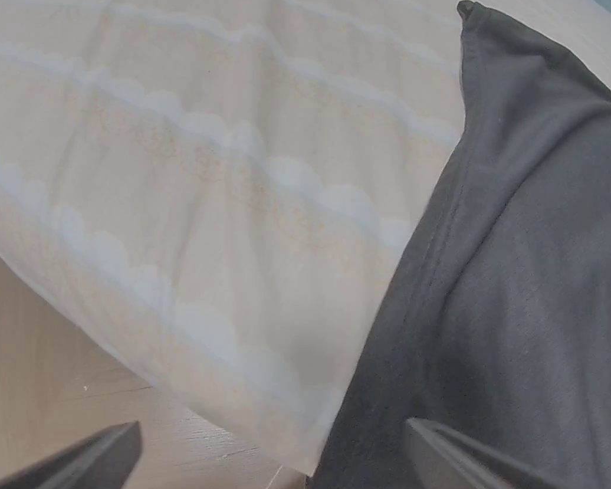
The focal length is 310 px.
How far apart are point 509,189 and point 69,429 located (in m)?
0.685

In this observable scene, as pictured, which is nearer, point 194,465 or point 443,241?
point 443,241

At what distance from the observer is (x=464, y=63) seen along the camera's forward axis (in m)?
0.193

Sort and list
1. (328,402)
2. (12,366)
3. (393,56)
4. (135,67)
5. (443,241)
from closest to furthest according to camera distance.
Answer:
(328,402), (443,241), (135,67), (393,56), (12,366)

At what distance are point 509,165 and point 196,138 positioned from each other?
0.548 ft

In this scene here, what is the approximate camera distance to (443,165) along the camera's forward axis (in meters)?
0.153

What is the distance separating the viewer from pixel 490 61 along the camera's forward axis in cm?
20.0

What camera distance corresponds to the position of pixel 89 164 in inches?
4.96

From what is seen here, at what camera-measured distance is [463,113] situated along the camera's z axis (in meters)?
0.174

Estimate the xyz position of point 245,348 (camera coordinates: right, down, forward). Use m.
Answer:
(-0.022, 0.039, 0.109)

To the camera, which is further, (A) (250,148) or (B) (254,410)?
(A) (250,148)

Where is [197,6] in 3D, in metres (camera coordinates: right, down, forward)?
(-0.075, -0.181, 0.190)

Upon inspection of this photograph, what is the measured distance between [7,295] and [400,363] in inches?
29.36

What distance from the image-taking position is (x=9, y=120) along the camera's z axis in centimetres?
13.2

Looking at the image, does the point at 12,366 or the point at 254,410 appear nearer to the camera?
the point at 254,410

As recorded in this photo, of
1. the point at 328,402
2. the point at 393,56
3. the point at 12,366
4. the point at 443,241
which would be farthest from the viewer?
the point at 12,366

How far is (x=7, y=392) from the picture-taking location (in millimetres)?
384

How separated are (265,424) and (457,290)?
9.8 cm

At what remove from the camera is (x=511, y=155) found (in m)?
0.159

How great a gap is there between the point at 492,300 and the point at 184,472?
0.550m

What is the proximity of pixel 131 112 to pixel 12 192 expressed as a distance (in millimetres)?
80

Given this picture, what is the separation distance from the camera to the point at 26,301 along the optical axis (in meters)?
0.462

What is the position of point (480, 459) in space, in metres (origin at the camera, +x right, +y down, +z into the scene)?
(0.049, 0.055, 0.064)
